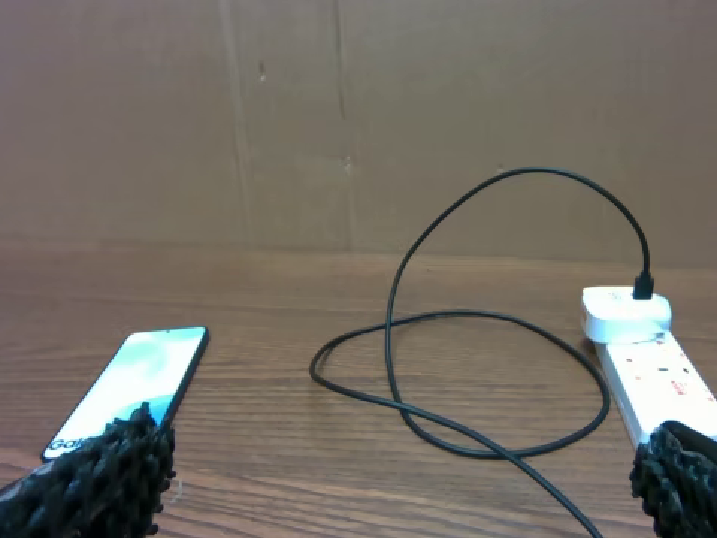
How far forward until the jaws are level with the phone? Answer in cm. A rough figure will do. Tell me briefly.
It's 26 centimeters.
How far must the arm move sideways so the gripper is aligned with the phone? Answer in cm. A rough figure will do. Tell me briefly.
23 centimeters to the left, approximately.
